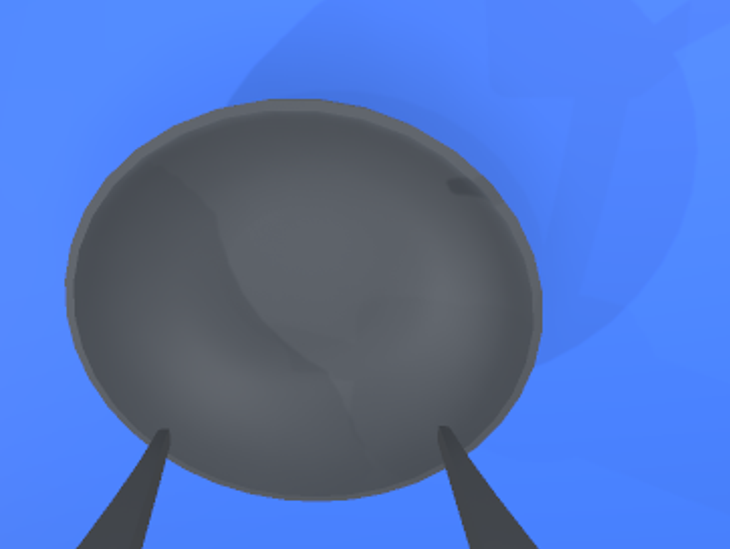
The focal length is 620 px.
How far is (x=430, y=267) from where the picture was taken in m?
0.241

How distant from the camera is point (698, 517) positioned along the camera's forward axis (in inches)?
12.49

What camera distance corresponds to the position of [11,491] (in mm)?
312

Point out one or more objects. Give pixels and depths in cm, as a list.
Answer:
- bowl [303,299]: 25.1 cm

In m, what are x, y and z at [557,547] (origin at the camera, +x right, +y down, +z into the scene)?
(0.097, 0.141, 0.329)

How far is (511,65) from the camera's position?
0.700 ft

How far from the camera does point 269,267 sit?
0.243 m

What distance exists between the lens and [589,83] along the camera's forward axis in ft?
0.712

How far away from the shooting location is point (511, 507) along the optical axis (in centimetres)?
31.5

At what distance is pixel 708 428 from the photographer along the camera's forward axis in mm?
290
